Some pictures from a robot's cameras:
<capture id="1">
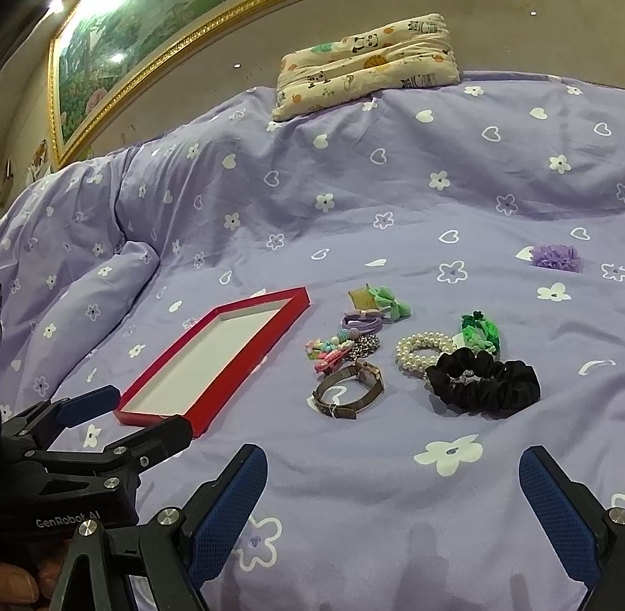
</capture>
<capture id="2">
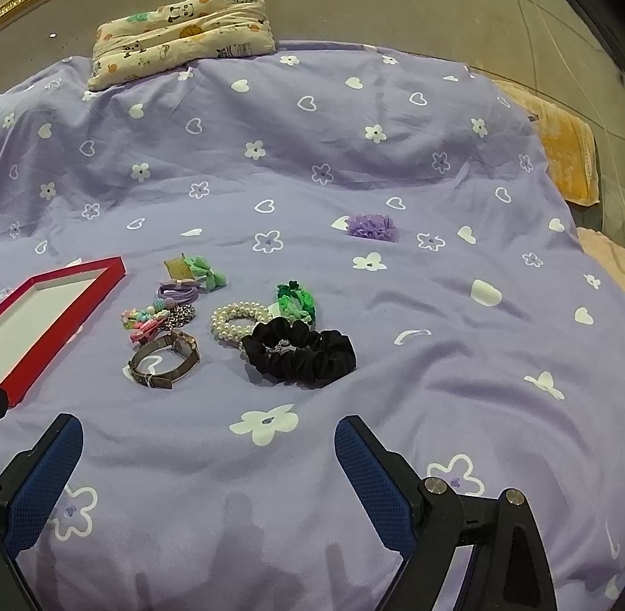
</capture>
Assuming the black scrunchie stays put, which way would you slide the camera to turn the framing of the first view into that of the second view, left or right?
right
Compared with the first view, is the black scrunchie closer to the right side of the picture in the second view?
no
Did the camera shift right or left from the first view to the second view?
right
